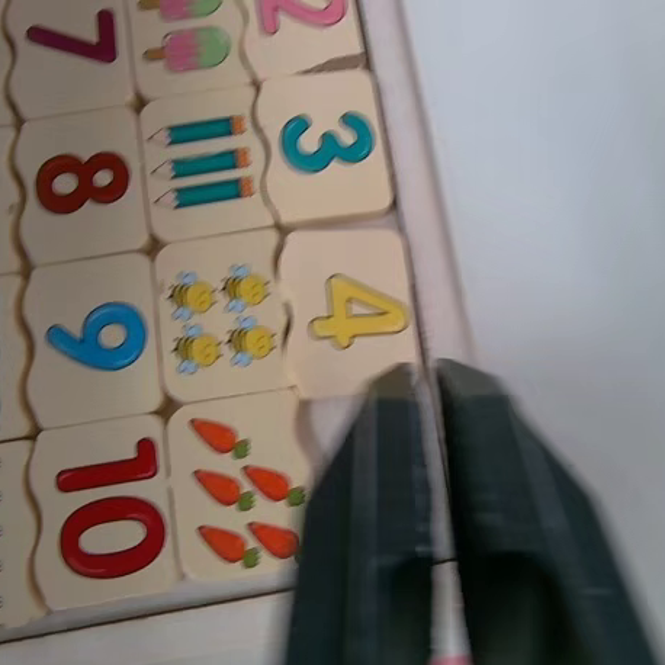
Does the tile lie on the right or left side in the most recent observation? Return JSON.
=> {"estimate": "left"}
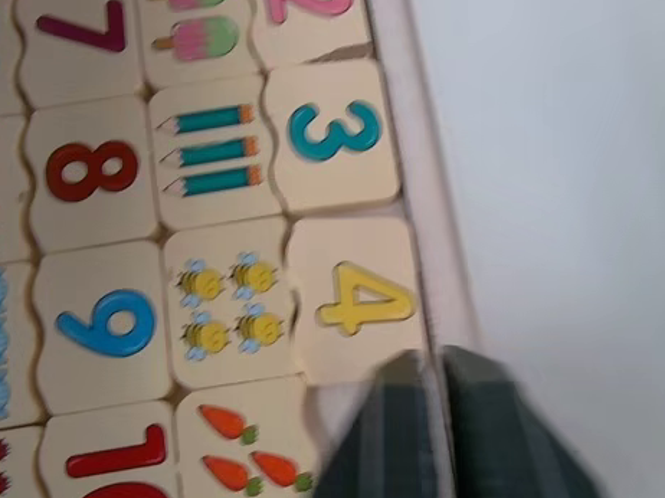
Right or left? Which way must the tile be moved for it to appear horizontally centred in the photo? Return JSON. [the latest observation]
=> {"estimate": "right"}
